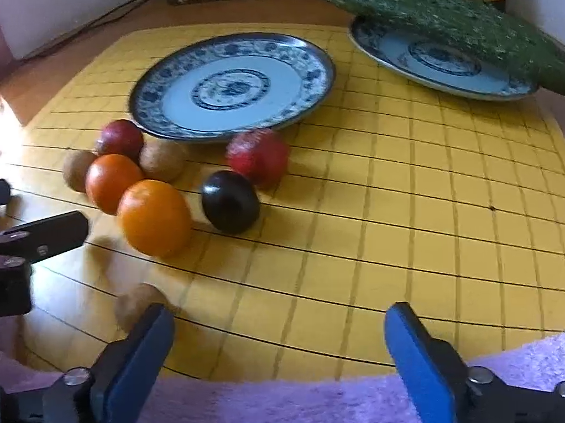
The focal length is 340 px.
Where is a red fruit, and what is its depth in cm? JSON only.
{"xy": [256, 153], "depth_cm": 15.7}
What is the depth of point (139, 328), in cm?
9.1
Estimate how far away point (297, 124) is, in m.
0.21
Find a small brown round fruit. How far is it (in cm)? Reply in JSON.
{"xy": [78, 161], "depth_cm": 17.0}
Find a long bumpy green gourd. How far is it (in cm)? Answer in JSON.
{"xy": [419, 6], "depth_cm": 22.4}
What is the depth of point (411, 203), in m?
0.17
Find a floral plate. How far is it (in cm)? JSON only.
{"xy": [216, 89], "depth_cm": 23.2}
